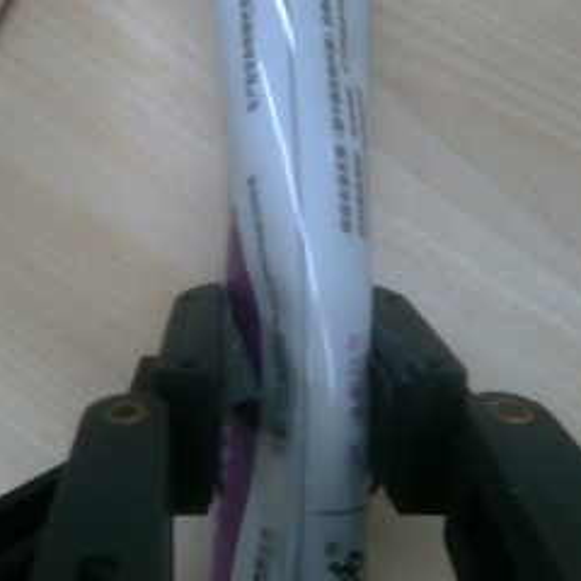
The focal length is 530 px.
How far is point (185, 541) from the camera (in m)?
0.108
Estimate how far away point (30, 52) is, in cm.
12.8
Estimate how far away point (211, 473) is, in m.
0.072
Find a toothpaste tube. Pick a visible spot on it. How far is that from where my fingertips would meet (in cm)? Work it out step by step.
Where the fingertips would meet: pixel (277, 320), depth ~ 11.2 cm
Toothpaste tube: pixel (291, 42), depth ~ 7.8 cm
Forward = object depth - fingertip depth = 7.8 - 11.2 = -3.4 cm
Right of the fingertips ~ -0.1 cm
Down from the fingertips ~ -4.3 cm
Total distance = sqrt(forward**2 + right**2 + down**2) = sqrt((-3.4)**2 + (-0.1)**2 + (-4.3)**2) = 5.5 cm
